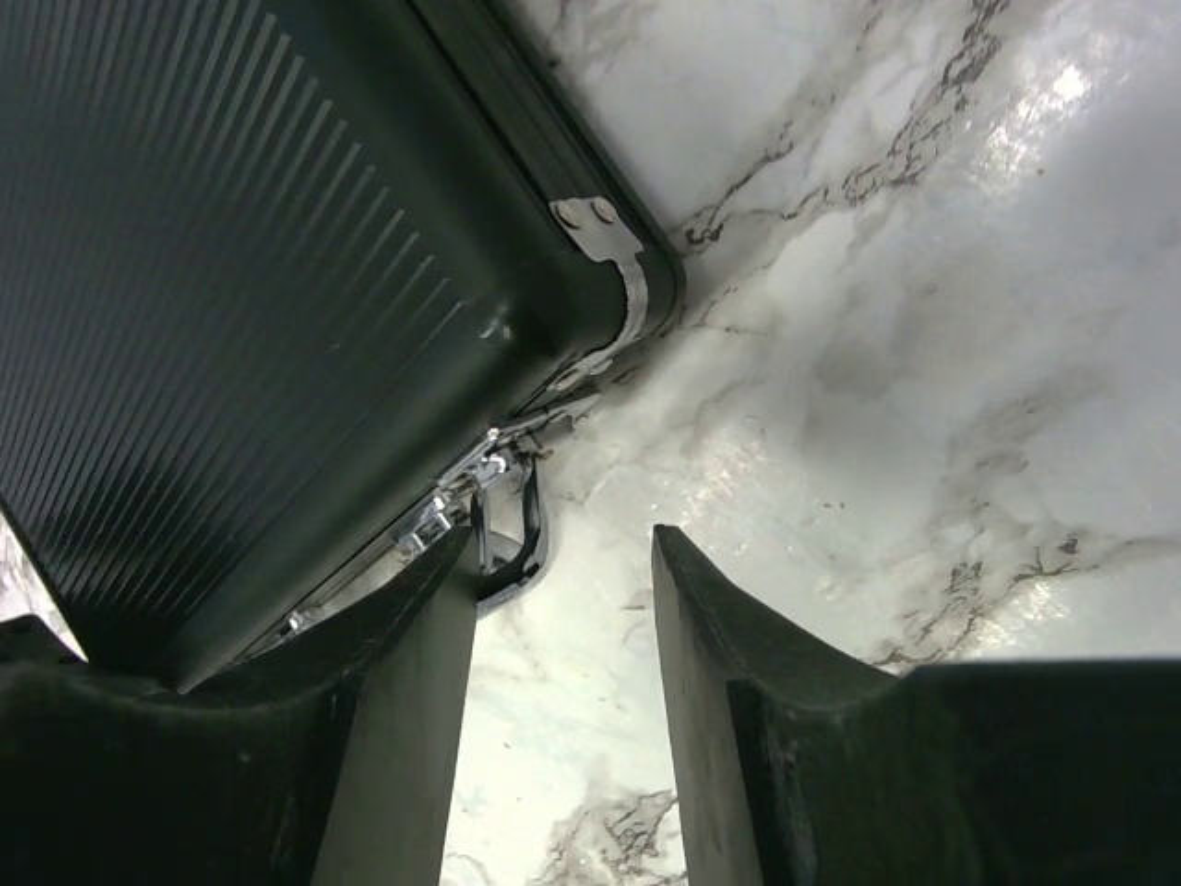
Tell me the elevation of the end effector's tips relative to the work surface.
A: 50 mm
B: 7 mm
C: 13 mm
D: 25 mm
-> A
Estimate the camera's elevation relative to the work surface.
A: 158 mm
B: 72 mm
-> A
